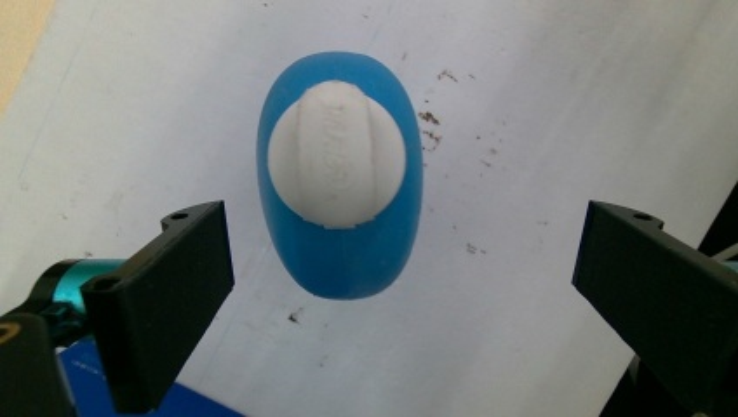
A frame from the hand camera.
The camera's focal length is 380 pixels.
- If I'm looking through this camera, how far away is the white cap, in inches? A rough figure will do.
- Roughly 3 inches.
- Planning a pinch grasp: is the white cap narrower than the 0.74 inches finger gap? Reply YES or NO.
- NO.
